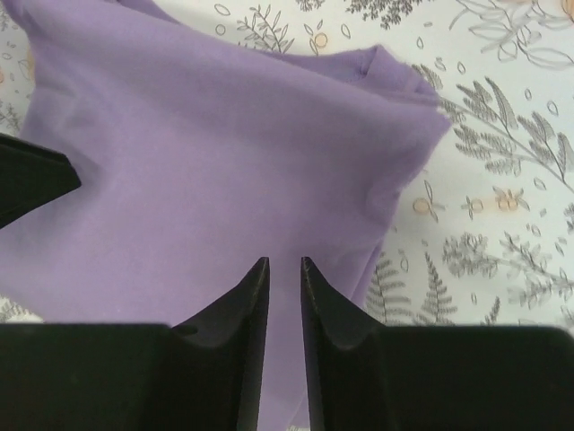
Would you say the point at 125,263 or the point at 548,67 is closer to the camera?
the point at 548,67

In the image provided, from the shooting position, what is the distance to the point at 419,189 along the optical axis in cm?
19.0

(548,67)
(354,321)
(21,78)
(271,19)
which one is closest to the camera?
(354,321)

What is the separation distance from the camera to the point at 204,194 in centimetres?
19.7

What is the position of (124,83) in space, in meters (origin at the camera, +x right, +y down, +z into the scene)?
(-0.091, -0.075, 0.195)

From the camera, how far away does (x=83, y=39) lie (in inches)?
7.20

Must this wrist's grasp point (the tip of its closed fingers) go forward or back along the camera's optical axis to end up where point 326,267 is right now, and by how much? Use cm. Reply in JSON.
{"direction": "forward", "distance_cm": 3.5}

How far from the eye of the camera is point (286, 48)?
20.1cm

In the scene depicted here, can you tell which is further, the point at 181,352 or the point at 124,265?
the point at 124,265

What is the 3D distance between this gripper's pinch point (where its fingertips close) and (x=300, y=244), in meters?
0.040

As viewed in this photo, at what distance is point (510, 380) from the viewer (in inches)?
1.23

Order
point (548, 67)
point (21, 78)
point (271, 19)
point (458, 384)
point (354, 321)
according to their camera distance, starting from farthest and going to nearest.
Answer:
point (21, 78)
point (271, 19)
point (548, 67)
point (354, 321)
point (458, 384)

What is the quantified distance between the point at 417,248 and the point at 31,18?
0.244m

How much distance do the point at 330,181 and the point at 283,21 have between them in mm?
100

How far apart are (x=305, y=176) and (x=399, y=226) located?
6.1cm

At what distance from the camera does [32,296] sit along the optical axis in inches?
8.41

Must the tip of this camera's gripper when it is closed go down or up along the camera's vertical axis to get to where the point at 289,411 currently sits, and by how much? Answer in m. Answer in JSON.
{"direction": "down", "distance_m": 0.088}

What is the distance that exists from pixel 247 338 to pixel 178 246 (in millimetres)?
141

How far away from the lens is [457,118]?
182mm

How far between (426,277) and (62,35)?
238mm

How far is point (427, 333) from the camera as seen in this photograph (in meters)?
0.034

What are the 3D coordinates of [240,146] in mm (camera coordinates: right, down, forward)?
(-25, -39, 187)

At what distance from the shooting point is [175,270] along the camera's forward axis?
201 mm

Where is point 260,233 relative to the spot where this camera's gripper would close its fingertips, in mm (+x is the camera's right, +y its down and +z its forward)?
(-13, -12, 43)

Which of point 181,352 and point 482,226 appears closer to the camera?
point 181,352

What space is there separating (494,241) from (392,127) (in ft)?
0.305

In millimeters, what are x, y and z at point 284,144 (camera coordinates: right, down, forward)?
(-1, -37, 175)
